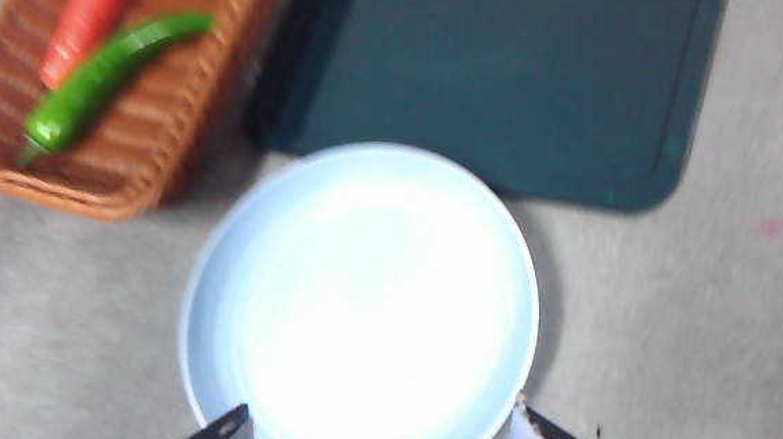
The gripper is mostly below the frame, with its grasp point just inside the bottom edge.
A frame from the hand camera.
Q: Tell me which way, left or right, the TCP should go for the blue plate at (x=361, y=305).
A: Left, that's it.
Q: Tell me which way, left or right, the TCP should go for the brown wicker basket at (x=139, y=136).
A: Left, that's it.
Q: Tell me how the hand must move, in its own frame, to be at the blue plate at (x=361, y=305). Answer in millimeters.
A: In the gripper's frame, the offset from the fingertips to the blue plate at (x=361, y=305) is 12 mm to the left, 60 mm down and 218 mm forward.
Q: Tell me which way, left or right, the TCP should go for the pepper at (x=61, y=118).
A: Left, that's it.
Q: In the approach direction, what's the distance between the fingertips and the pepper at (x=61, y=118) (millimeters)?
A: Close to 318 mm.
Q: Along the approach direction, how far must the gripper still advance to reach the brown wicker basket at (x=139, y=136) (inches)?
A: The brown wicker basket at (x=139, y=136) is 12.8 in ahead.
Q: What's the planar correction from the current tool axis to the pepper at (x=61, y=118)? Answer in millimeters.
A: Aligning the claw with the pepper at (x=61, y=118) in the gripper's own frame takes 212 mm to the left and 34 mm up.
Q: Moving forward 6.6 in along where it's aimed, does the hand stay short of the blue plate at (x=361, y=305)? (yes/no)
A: yes
